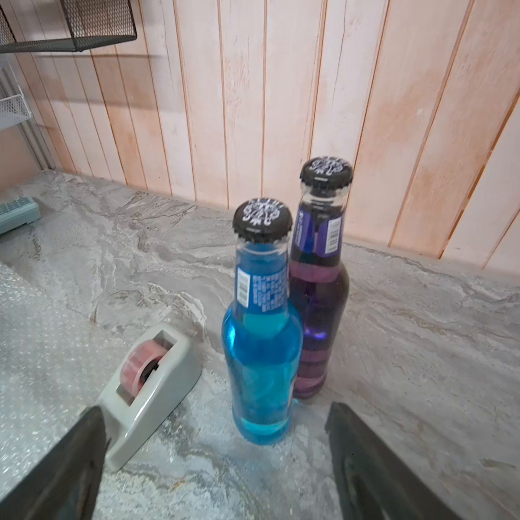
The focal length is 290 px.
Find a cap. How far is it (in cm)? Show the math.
Position in the image: (261, 215)
Endpoints: (233, 220), (292, 220)
Span in pixels = 292 - 233 = 59 px
Physical span ≈ 2.7 cm
Distance from the camera = focal length * physical span / span in pixels = 290 * 2.7 / 59 = 13.3 cm
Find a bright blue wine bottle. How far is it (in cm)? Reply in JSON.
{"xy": [261, 323], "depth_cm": 16.1}
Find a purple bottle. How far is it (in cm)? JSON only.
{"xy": [319, 280], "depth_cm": 19.3}
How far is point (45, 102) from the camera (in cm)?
67.9
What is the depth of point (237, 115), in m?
0.451
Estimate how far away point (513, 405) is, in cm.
25.5
